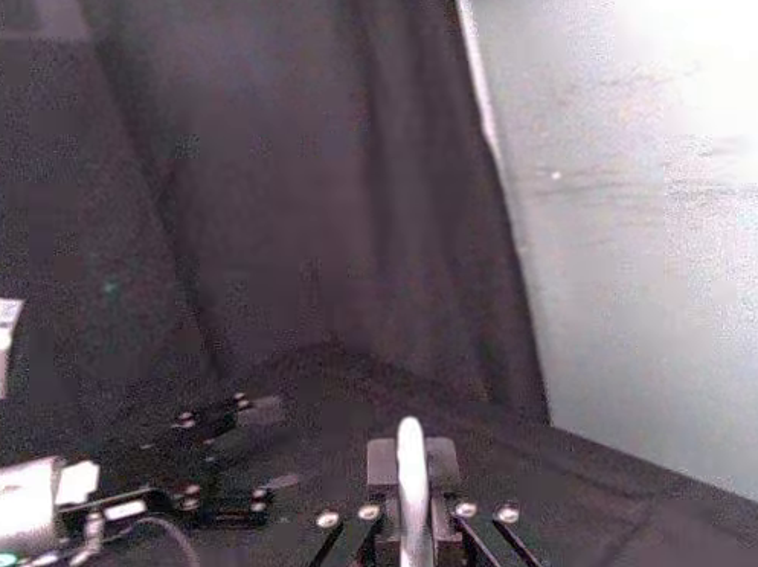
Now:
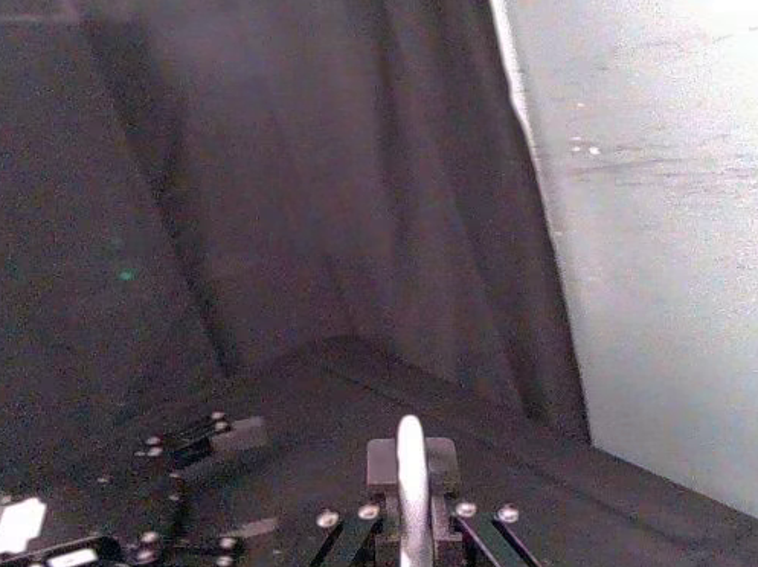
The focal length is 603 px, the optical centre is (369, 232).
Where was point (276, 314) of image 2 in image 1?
[265, 318]
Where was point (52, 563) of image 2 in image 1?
[108, 512]
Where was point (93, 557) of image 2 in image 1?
[142, 508]
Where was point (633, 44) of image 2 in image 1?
[591, 82]
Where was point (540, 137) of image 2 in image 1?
[508, 162]
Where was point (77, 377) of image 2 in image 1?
[77, 375]
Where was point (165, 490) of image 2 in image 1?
[201, 453]
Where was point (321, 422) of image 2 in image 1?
[313, 414]
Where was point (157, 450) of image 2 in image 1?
[190, 423]
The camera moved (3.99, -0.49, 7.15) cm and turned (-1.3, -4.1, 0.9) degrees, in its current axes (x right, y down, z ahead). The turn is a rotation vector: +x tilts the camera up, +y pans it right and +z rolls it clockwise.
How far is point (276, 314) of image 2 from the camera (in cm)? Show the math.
Same point in image 1: (265, 318)
Lens distortion: small
With the camera's turn undone = (265, 318) rotated by (1.3, 4.1, -0.9) degrees = (310, 305)
Parallax in x = 310 - 276 = 34 px
Pixels from centre = 310 - 369 = -59 px
Depth = (focal length * move right - pixels from centre * move ahead) / parallax = (603 * 3.99 - (-59) * 7.15) / 34 = (2405.97 - (-421.85)) / 34 = 2827.82 / 34 = 83.2 cm
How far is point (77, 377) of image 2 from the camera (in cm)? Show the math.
Same point in image 1: (77, 375)
Lens distortion: small
With the camera's turn undone = (77, 375) rotated by (1.3, 4.1, -0.9) degrees = (132, 361)
Parallax in x = 132 - 77 = 55 px
Pixels from centre = 132 - 369 = -237 px
Depth = (focal length * move right - pixels from centre * move ahead) / parallax = (603 * 3.99 - (-237) * 7.15) / 55 = (2405.97 - (-1694.55)) / 55 = 4100.52 / 55 = 74.6 cm
